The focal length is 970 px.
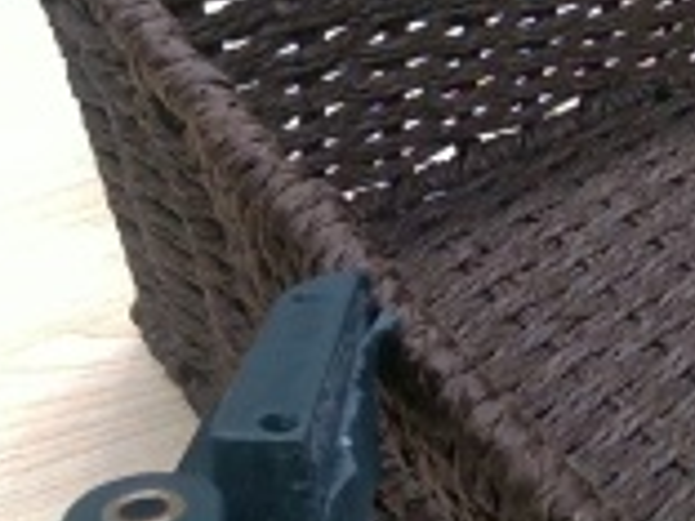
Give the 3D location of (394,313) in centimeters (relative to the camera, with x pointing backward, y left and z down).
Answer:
(-10.0, -0.5, 0.6)

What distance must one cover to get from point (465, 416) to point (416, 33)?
0.559ft

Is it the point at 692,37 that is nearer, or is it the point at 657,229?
the point at 657,229

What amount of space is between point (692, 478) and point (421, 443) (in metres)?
0.135

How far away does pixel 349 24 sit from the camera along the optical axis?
0.234 metres

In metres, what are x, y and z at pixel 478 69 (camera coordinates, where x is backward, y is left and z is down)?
(-0.262, -0.036, -0.052)

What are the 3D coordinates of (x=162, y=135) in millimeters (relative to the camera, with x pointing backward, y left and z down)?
(-169, 31, -21)

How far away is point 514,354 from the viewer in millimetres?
241

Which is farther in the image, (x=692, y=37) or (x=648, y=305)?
(x=692, y=37)

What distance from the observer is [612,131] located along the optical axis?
29.4cm

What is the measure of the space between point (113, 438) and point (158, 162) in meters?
0.091

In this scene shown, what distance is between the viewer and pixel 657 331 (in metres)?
0.243

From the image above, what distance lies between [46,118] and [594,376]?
7.88 inches

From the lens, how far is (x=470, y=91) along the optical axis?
0.265m

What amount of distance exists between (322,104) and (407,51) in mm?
26

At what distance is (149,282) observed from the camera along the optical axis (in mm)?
229

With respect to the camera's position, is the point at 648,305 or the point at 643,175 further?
the point at 643,175

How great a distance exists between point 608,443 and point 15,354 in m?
0.154

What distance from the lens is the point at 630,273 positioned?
0.257 m

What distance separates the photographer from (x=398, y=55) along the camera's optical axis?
0.806ft

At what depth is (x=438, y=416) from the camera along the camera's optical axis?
9.4 centimetres
